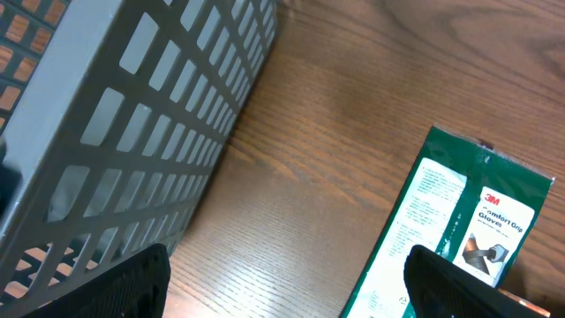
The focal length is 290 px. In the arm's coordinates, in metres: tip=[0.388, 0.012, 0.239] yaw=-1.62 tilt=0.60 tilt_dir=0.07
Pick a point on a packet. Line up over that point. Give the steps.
Packet: pixel (468, 207)
Where the gripper would land: (300, 217)
Offset right in the picture ≈ 0.183 m
Offset up in the picture ≈ 0.014 m
Picture right, in the arm's axes = (cos(yaw), sin(yaw)) = (cos(-1.62), sin(-1.62)) = (-0.049, -0.999)
Picture up, in the arm's axes = (-sin(yaw), cos(yaw)) = (0.999, -0.049)
Move = offset right × picture right + offset up × picture up = 0.183 × (-0.049, -0.999) + 0.014 × (0.999, -0.049) = (0.005, -0.184) m
Target = tip + move = (0.388, 0.012) + (0.005, -0.184) = (0.393, -0.172) m
Length of the move = √(0.005² + (-0.184)²) = 0.184 m
Lined up already (within 0.02 m)? 0.184 ≥ 0.02, so no
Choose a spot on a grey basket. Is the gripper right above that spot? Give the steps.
Grey basket: pixel (122, 118)
Where the gripper would land: (300, 217)
Offset right in the picture ≈ -0.077 m
Offset up in the picture ≈ 0.056 m
Picture right, in the arm's axes = (cos(yaw), sin(yaw)) = (cos(-1.62), sin(-1.62)) = (-0.049, -0.999)
Picture up, in the arm's axes = (-sin(yaw), cos(yaw)) = (0.999, -0.049)
Move = offset right × picture right + offset up × picture up = -0.077 × (-0.049, -0.999) + 0.056 × (0.999, -0.049) = (0.060, 0.074) m
Target = tip + move = (0.388, 0.012) + (0.060, 0.074) = (0.448, 0.086) m
Length of the move = √(0.060² + 0.074²) = 0.095 m
Lined up (within 0.02 m)? 0.095 ≥ 0.02, so no
